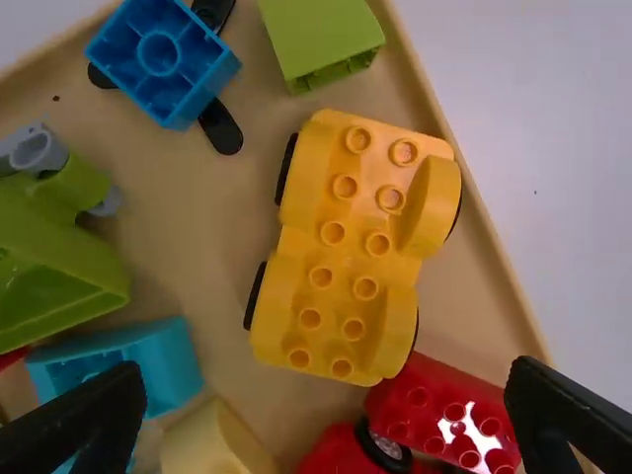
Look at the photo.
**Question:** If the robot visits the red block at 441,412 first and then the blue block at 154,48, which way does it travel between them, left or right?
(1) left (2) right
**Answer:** (1) left

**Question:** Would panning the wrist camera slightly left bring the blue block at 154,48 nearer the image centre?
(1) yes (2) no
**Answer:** (1) yes

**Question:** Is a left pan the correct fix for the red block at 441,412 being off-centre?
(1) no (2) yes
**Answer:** (1) no

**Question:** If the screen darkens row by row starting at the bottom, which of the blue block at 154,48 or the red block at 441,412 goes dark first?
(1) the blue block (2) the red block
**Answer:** (2) the red block

